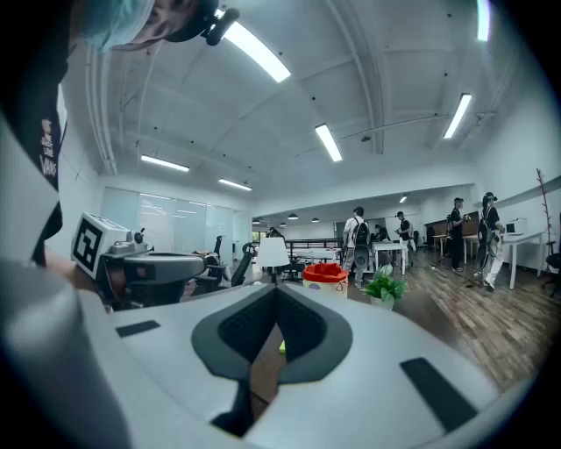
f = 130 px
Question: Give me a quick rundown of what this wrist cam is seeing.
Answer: It's a wide fisheye view of a bright, open office or lab with a gripper's dark fingertips in the foreground. A person in a face mask is close by at the upper left, next to another device with a square black-and-white marker. Further back there are several people standing near white tables, plus a red-topped bin and a green leafy plant.

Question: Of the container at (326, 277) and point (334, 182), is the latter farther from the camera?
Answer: Yes

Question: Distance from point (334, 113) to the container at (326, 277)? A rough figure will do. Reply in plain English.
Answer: Roughly 3.2 metres.

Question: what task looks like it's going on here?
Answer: Unclear, possibly handling hand-held grippers

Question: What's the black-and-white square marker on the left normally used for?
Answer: It's normally used so a camera can track the position and orientation of whatever it's attached to.

